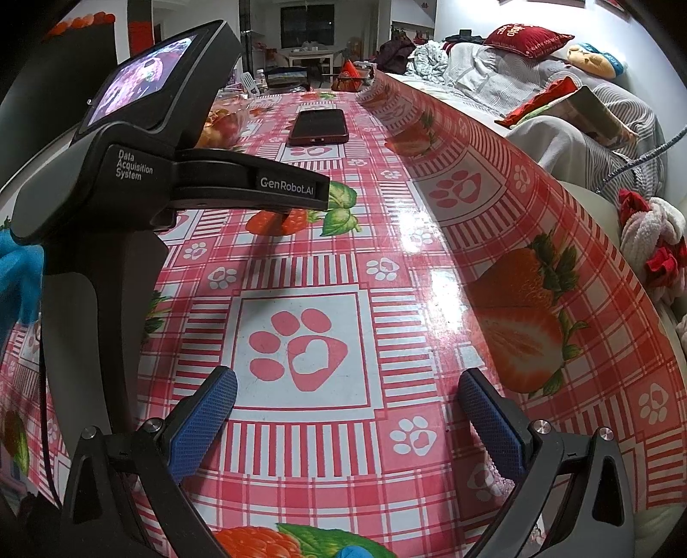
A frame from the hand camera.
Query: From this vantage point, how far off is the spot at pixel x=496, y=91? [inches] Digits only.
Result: 43.0
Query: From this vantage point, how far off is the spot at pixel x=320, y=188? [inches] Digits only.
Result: 4.6
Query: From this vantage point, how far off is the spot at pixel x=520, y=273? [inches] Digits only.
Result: 5.0
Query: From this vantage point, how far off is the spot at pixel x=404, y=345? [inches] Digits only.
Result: 4.8
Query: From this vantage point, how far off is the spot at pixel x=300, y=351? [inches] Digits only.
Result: 4.7
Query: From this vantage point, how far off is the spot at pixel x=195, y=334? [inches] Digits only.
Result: 4.9
